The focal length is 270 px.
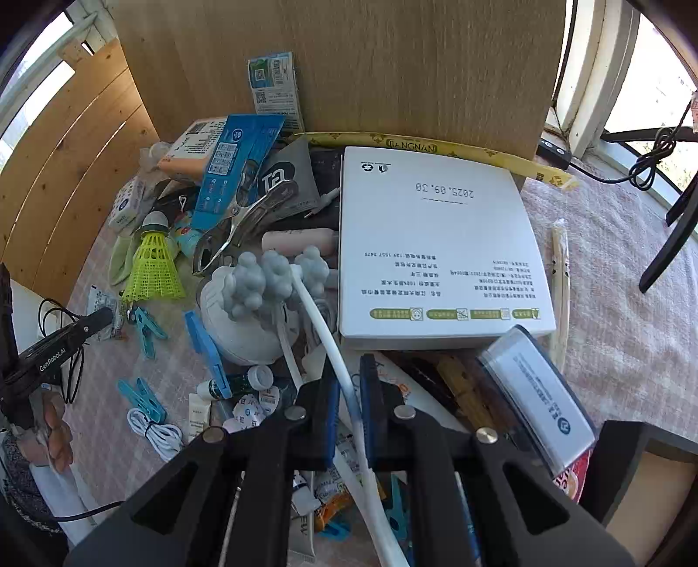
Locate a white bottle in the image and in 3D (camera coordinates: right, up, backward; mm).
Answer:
(236, 323), at (-60, -17, -132)

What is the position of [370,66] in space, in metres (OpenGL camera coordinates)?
(0.015, 0.164, -0.146)

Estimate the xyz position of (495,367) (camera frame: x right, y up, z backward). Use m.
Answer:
(0.057, -0.030, -0.091)

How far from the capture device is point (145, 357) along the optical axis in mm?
197

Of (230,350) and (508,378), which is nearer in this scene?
(508,378)

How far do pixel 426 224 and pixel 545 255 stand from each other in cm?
11.2

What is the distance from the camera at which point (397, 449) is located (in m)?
0.065

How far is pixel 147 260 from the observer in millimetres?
166

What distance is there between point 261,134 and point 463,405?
0.261 m

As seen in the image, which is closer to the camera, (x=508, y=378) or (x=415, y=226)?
(x=508, y=378)

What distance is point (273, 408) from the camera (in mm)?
146

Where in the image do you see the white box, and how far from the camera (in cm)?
(436, 249), 12.6 cm

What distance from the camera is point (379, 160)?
0.148 m

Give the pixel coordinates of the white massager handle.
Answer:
[332, 345]

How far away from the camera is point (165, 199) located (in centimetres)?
23.8

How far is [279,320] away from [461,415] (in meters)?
0.112

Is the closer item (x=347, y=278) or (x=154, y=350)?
(x=347, y=278)

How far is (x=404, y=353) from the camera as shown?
15.2 cm

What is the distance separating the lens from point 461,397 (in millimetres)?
130

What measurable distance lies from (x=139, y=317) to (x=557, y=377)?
311 mm
